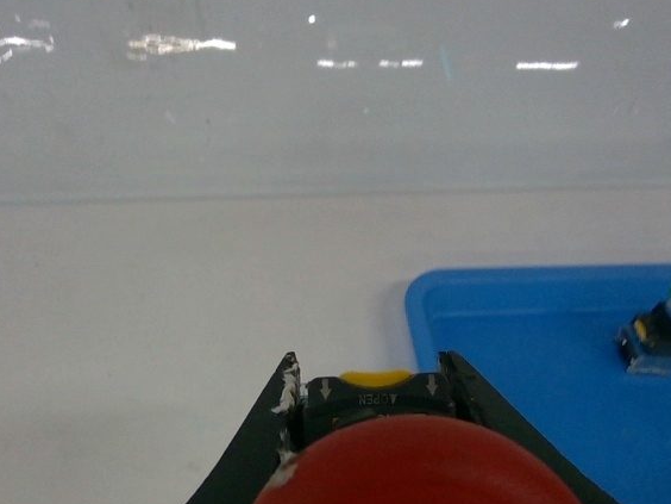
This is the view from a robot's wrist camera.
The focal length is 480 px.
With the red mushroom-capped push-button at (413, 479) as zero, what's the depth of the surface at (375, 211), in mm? 406 millimeters.
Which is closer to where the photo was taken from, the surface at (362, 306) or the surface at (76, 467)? The surface at (76, 467).
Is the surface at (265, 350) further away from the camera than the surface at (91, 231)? Nope.
